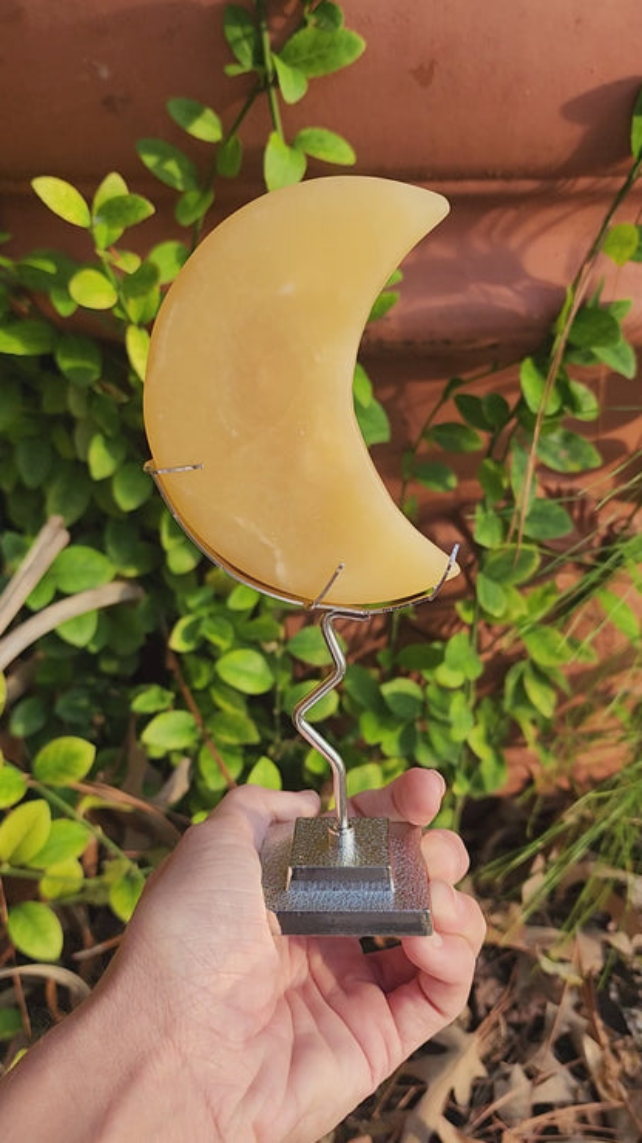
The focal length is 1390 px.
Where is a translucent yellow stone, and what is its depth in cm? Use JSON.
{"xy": [287, 393], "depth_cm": 43.8}
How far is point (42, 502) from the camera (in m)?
0.641
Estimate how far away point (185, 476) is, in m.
0.445
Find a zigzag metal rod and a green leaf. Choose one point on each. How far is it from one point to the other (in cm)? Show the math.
Zigzag metal rod: at (315, 698), depth ≈ 48.2 cm
Green leaf: at (321, 50), depth ≈ 51.7 cm
Offset across the image ≈ 23.8 cm
Depth offset = 51.7 - 48.2 = 3.5 cm
Straight-line distance = √(offset across the image² + depth offset²) = √(23.8² + 3.5²) = 24.1 cm
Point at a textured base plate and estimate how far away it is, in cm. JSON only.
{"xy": [346, 879], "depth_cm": 46.0}
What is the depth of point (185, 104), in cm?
52.7
